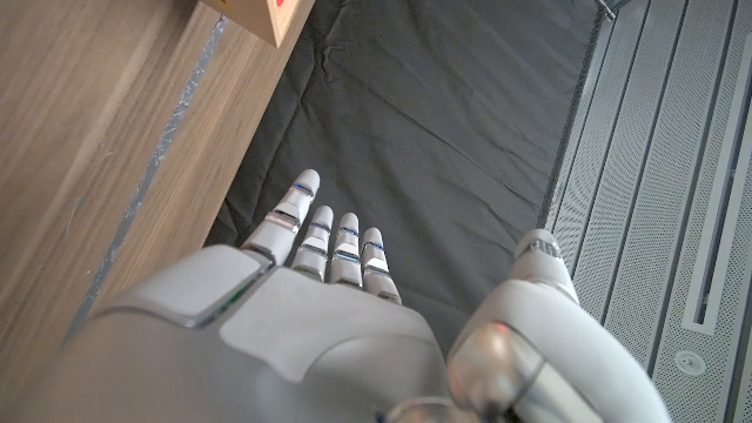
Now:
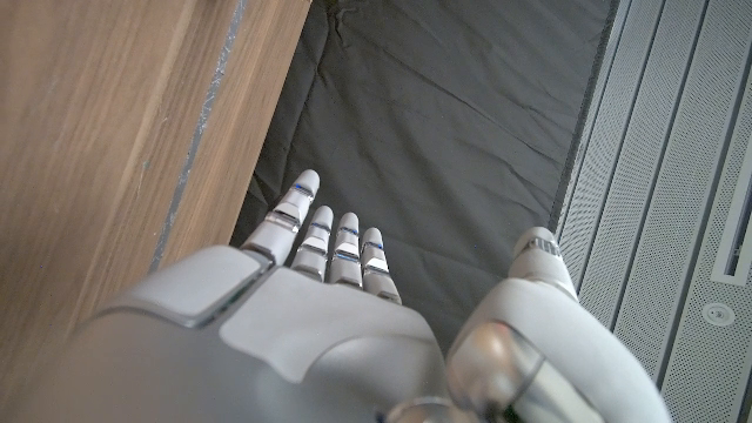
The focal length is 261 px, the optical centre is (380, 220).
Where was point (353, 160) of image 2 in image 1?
[331, 191]
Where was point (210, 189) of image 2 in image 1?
[168, 220]
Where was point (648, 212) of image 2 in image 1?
[623, 252]
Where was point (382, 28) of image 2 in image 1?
[367, 67]
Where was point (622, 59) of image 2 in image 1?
[596, 109]
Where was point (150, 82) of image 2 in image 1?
[90, 118]
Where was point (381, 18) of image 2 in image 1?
[367, 57]
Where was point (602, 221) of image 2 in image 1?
[579, 261]
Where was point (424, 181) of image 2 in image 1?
[403, 216]
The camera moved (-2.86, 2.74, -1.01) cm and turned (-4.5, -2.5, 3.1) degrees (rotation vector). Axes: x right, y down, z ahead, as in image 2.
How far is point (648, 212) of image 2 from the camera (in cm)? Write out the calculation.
Same point in image 1: (623, 252)
Lens distortion: small
With the camera's turn undone = (623, 252) rotated by (4.5, 2.5, -3.1) degrees = (645, 218)
Disparity in y = 218 - 212 = 6 px, too small to triangulate
Estimated depth: about 123.8 cm
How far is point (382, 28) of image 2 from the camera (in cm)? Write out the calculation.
Same point in image 1: (367, 67)
Lens distortion: small, but non-square pixels can throw off triangulation
Estimated depth: about 62.8 cm
